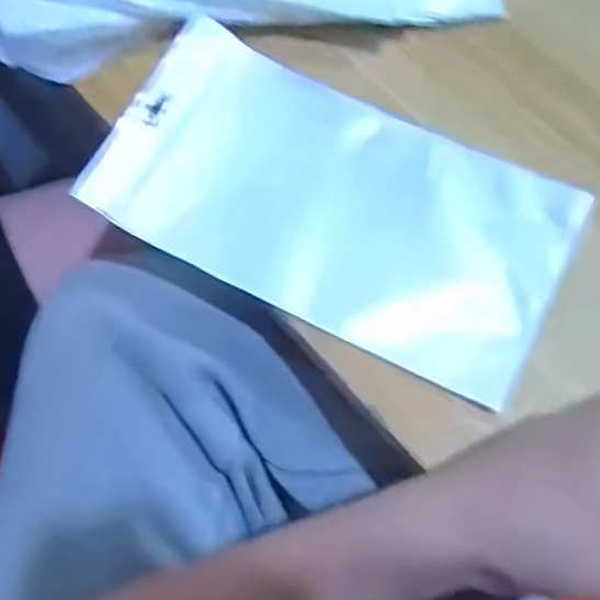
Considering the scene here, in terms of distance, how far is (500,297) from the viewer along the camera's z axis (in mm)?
340

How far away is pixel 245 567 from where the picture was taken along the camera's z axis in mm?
262

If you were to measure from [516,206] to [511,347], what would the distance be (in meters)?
0.08

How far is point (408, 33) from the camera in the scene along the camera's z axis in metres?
0.40

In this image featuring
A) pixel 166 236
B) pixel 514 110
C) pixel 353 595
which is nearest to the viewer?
pixel 353 595

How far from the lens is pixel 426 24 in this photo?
1.317ft

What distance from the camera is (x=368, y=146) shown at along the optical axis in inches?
14.77

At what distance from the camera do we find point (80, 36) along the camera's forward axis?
364mm

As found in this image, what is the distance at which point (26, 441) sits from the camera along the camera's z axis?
14.33 inches

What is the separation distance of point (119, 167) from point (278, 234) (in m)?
0.09

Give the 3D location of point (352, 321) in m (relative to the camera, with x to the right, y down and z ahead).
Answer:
(0.027, 0.011, 0.341)

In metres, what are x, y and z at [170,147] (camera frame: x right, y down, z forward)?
(-0.070, -0.082, 0.360)

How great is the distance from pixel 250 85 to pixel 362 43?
7.5 centimetres

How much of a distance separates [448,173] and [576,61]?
0.11 metres

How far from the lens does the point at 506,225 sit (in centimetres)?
35.3

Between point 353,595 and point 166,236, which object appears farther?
point 166,236

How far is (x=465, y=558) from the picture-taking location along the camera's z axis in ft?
0.76

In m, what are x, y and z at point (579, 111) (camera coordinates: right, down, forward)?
(0.161, -0.109, 0.384)

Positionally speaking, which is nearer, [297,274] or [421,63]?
[297,274]

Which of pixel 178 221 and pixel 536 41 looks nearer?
pixel 178 221

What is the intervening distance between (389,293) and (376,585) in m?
0.15

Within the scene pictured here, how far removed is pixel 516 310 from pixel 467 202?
66 millimetres

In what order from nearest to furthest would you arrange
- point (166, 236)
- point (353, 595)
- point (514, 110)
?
point (353, 595) < point (166, 236) < point (514, 110)
